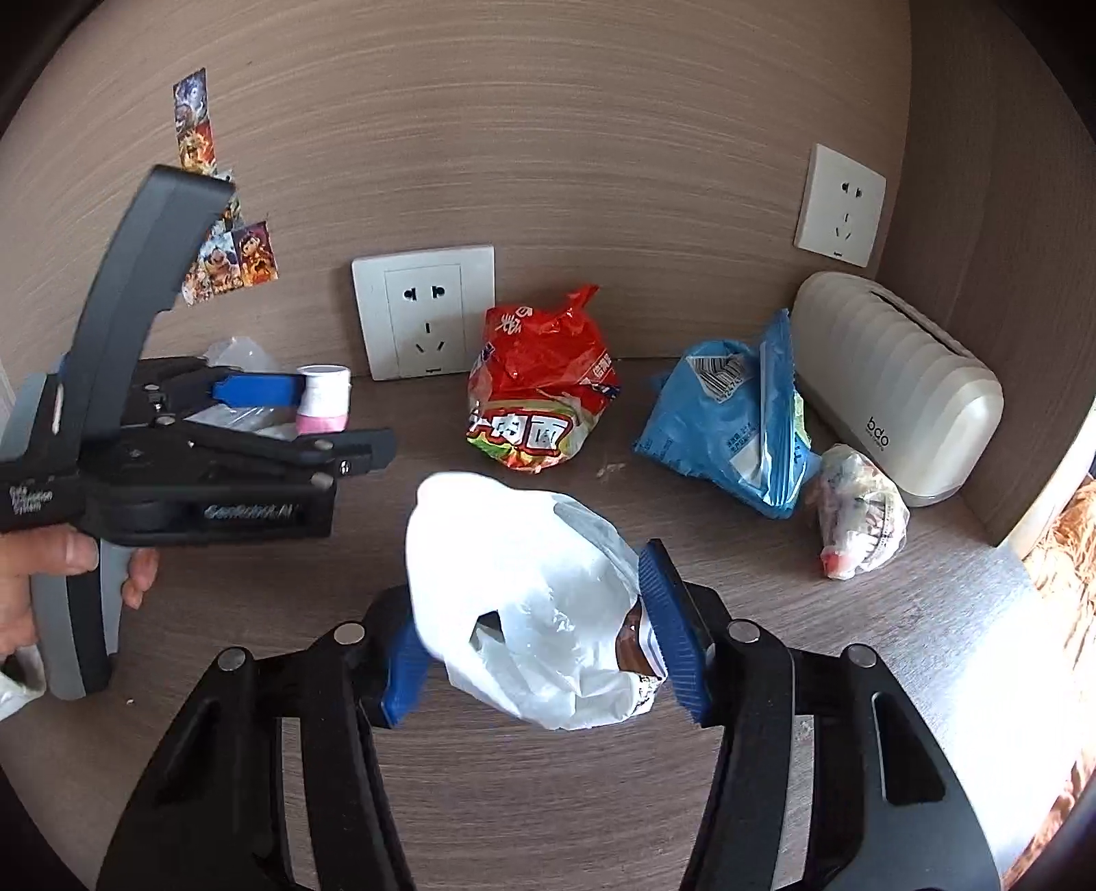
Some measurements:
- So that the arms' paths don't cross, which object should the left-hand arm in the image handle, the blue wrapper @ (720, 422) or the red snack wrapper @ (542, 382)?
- the red snack wrapper
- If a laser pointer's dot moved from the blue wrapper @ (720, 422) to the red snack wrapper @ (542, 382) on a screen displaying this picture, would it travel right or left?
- left
